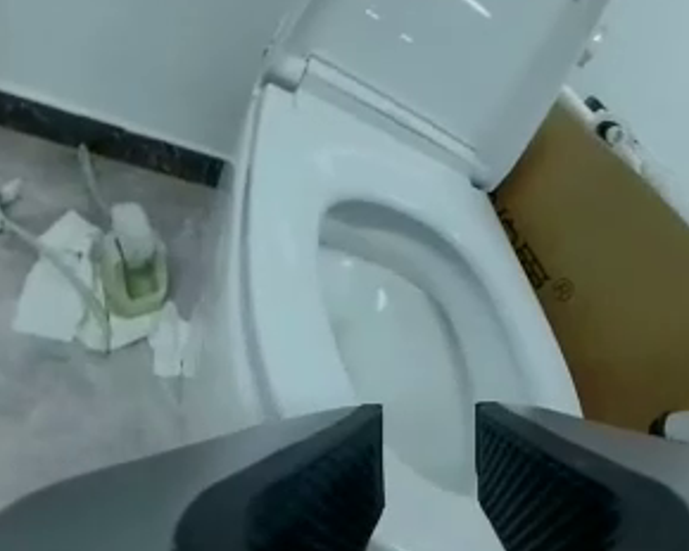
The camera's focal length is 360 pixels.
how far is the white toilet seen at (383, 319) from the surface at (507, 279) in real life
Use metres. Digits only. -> 0.203
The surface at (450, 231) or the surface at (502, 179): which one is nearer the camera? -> surface at (450, 231)
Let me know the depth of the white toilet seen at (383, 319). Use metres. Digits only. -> 0.546
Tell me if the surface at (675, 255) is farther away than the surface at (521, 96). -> No.
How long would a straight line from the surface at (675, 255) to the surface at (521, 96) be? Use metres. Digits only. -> 0.333
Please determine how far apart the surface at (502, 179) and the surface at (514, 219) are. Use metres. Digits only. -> 0.082
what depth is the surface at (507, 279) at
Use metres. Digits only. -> 0.414
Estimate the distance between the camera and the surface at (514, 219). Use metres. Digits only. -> 0.528
